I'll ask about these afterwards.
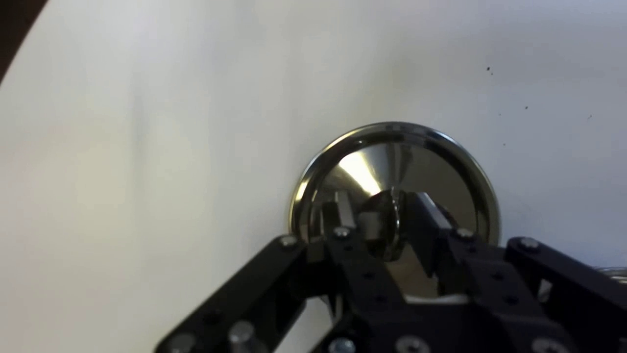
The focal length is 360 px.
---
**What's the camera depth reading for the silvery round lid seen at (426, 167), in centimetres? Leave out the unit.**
16.3

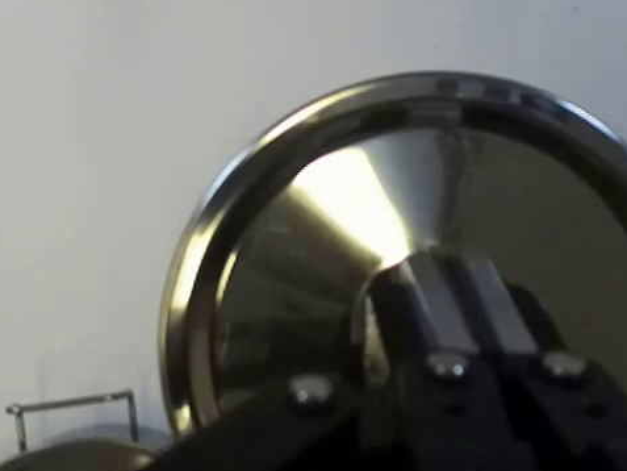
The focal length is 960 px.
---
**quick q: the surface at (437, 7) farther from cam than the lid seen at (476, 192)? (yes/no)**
yes

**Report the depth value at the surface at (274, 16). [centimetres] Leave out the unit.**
27.5

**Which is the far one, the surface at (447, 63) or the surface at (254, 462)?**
surface at (447, 63)

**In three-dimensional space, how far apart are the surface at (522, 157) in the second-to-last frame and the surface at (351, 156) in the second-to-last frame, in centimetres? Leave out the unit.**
7.9

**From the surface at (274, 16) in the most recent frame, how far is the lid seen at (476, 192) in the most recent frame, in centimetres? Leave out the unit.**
11.3

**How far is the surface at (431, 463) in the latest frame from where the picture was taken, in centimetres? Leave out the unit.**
10.3

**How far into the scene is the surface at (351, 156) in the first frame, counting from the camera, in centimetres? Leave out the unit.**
16.5

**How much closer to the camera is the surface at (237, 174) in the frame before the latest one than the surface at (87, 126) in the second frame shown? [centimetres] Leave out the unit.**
10.4

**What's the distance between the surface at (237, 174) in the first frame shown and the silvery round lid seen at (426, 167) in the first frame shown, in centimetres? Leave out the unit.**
8.9

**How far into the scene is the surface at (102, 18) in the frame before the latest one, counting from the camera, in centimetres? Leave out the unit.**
17.5

